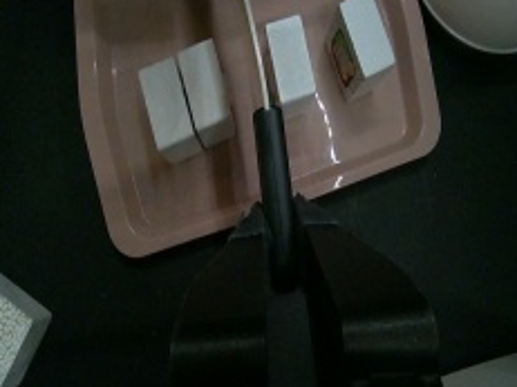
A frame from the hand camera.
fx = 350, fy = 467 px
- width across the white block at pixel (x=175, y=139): 0.8 inches
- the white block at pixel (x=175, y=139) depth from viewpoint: 7.6 inches
